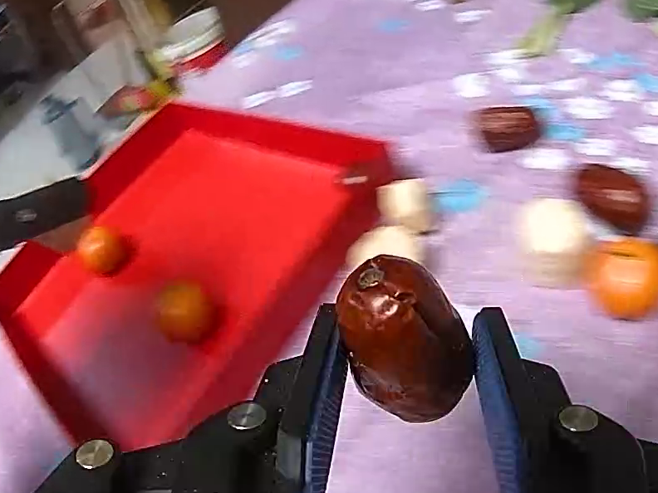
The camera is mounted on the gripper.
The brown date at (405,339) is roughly 1.0 in across.
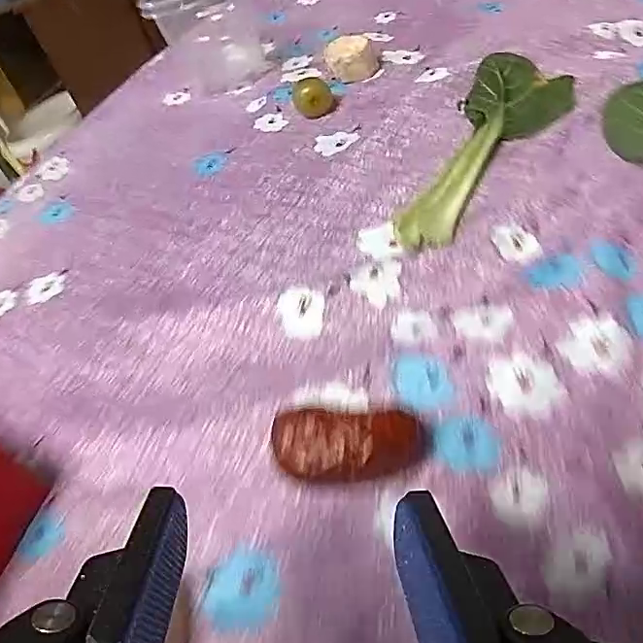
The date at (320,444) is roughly 0.8 in across.
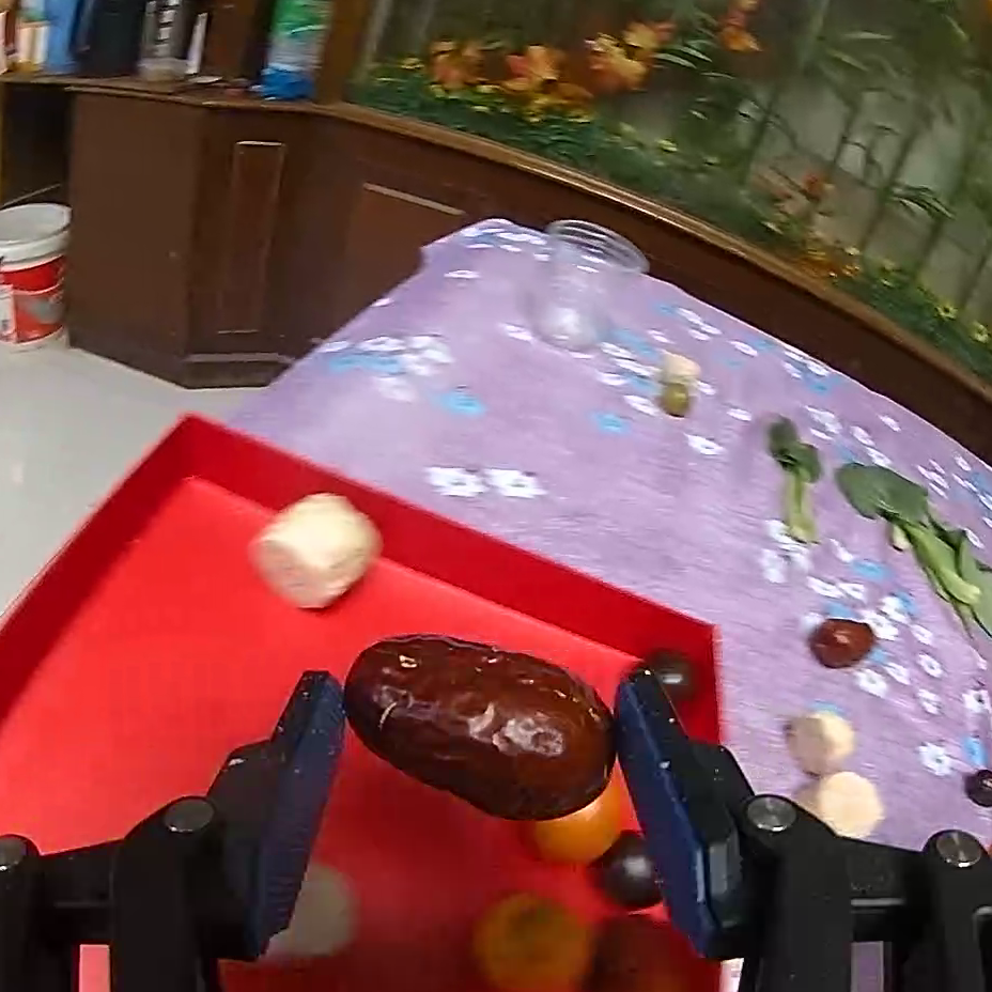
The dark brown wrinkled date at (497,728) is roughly 1.1 in across.
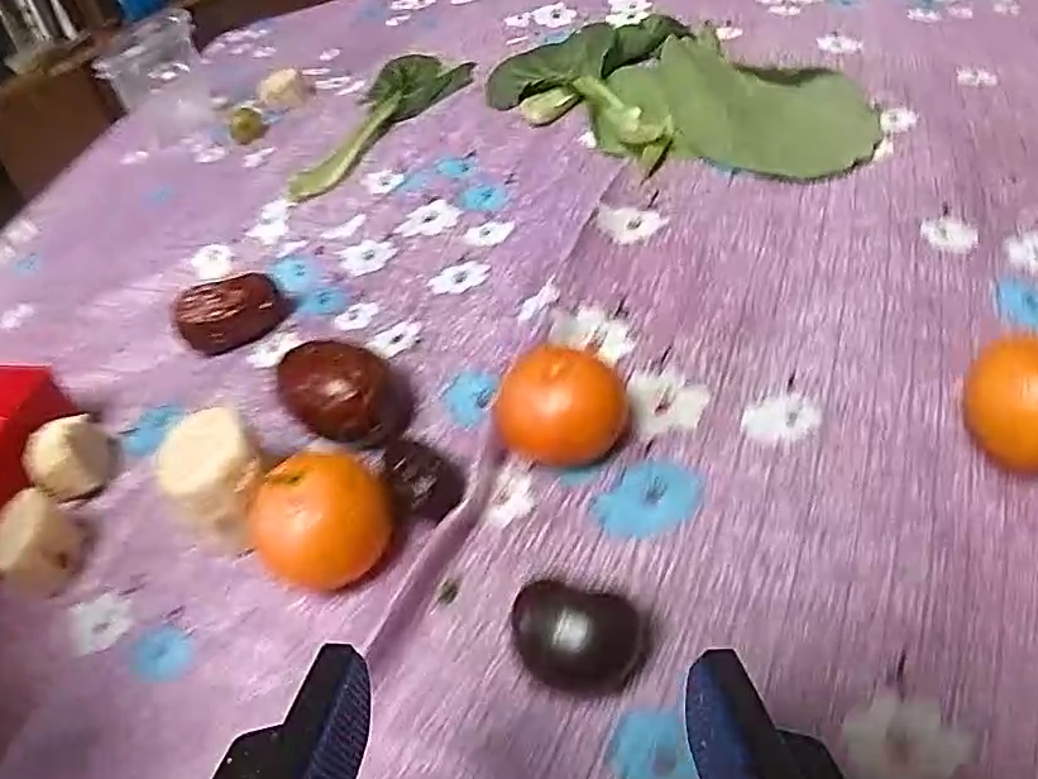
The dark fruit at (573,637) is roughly 1.1 in across.
